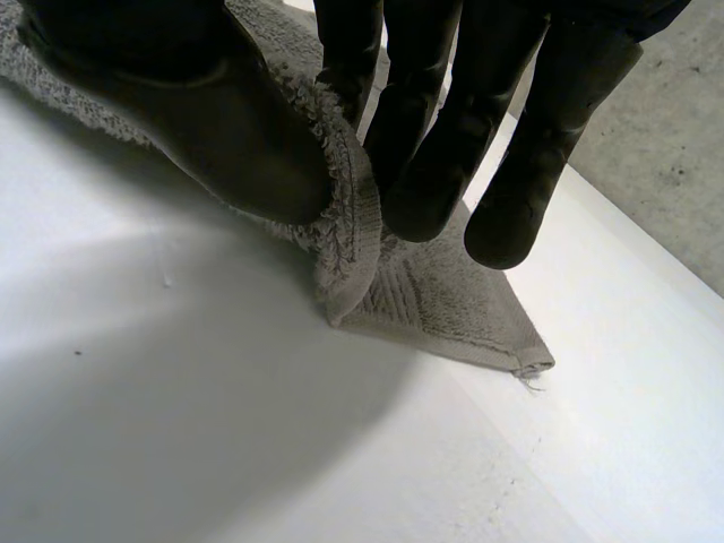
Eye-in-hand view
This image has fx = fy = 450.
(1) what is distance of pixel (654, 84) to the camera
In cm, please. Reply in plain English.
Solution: Along the camera's viewing axis, pixel (654, 84) is 54.6 centimeters out.
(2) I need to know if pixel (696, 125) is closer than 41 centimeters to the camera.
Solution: no
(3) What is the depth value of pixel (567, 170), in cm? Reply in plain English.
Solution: Pixel (567, 170) lies at roughly 59.7 centimeters from the camera.
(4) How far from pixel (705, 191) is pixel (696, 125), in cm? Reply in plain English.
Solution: The Euclidean distance from pixel (696, 125) to pixel (705, 191) measures 8.1 centimeters.
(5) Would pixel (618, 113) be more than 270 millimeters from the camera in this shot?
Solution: yes
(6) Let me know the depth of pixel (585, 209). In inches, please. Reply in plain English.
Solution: The camera is separated from pixel (585, 209) by 20.1 inches.
